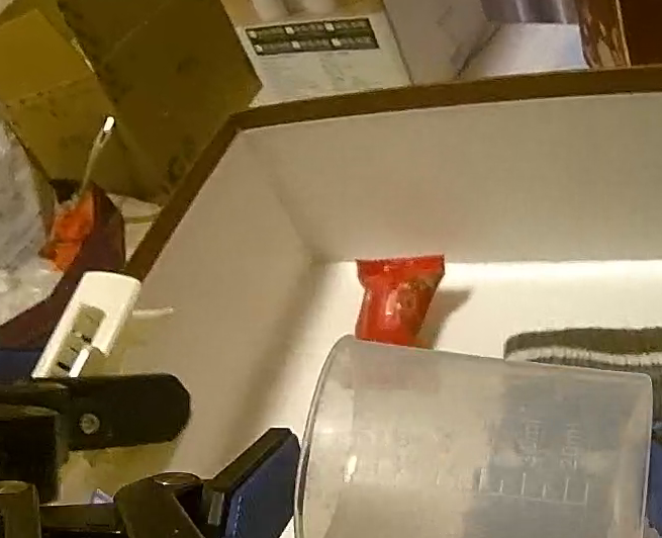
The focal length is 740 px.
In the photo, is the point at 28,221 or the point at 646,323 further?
the point at 28,221

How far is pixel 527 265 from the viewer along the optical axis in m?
0.391

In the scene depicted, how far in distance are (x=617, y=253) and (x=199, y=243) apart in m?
0.209

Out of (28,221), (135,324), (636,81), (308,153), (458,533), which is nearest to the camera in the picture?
(458,533)

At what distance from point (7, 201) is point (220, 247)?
85.6 cm

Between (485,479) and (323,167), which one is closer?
(485,479)

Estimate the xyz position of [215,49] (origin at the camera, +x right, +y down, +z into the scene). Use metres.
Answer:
(-0.215, -0.388, 1.307)

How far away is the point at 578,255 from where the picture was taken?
373 mm

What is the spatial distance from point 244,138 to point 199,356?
0.117m

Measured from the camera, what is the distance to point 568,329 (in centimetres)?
33.2

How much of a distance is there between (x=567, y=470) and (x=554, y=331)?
220 mm

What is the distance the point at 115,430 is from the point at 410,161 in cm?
23.6

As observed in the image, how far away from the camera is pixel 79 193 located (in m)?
1.140

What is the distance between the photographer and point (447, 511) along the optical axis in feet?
0.419

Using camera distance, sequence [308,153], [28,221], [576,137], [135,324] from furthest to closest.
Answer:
[28,221]
[308,153]
[576,137]
[135,324]

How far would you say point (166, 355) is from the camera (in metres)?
0.348

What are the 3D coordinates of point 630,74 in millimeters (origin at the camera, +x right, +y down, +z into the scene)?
(122, -81, 288)

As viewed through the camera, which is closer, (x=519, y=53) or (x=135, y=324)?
(x=135, y=324)

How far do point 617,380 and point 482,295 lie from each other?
0.259 meters

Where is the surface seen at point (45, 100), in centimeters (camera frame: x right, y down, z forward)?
(-46.4, -26.1, 113.1)

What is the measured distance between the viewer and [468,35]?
557 millimetres

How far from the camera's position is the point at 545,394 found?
13.3 cm

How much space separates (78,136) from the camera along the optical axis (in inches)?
45.91
